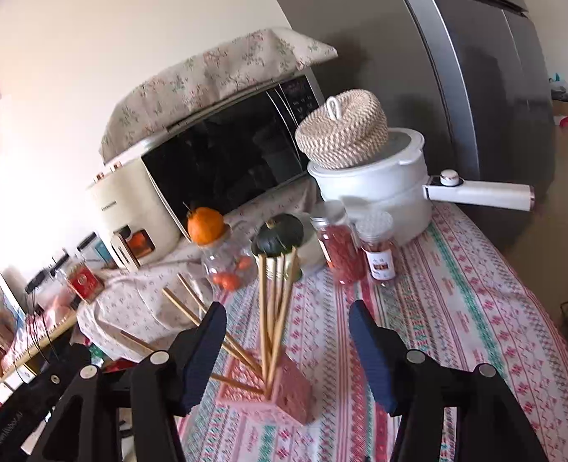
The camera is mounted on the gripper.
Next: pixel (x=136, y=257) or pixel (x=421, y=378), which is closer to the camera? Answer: pixel (x=421, y=378)
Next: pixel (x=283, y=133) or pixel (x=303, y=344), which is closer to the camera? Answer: pixel (x=303, y=344)
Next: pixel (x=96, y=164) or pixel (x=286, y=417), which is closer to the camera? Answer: pixel (x=286, y=417)
